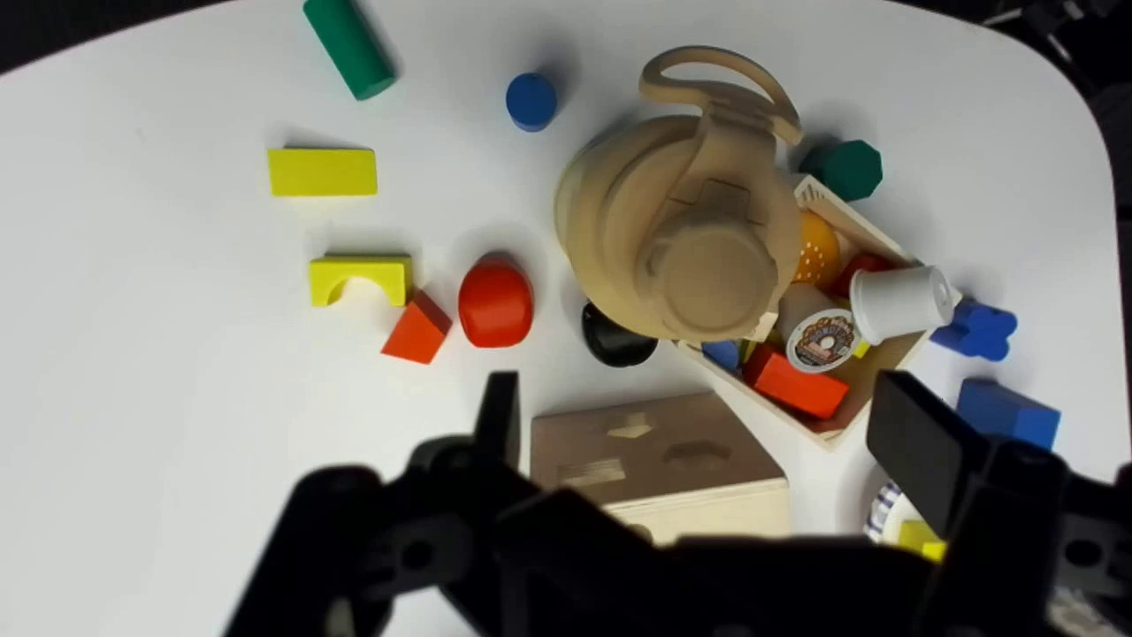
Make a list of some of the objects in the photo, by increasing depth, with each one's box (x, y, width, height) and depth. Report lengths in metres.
- beige kettle: [555, 46, 247, 296], 0.195 m
- blue block: [506, 73, 51, 59], 0.370 m
- wooden shape sorter box: [531, 393, 260, 152], 0.376 m
- white coffee pod: [850, 266, 103, 79], 0.391 m
- green cylinder block: [303, 0, 92, 101], 0.391 m
- white coffee pod: [776, 283, 84, 90], 0.409 m
- orange toy: [458, 257, 75, 91], 0.410 m
- yellow block: [268, 149, 109, 47], 0.412 m
- yellow block: [309, 256, 104, 51], 0.419 m
- orange toy: [381, 291, 71, 74], 0.420 m
- black round object: [582, 303, 76, 65], 0.424 m
- orange toy: [743, 343, 105, 75], 0.427 m
- blue block: [930, 298, 88, 64], 0.436 m
- red block: [829, 252, 65, 46], 0.439 m
- blue block: [701, 341, 38, 30], 0.439 m
- orange toy: [793, 211, 48, 78], 0.440 m
- blue block: [956, 379, 104, 71], 0.461 m

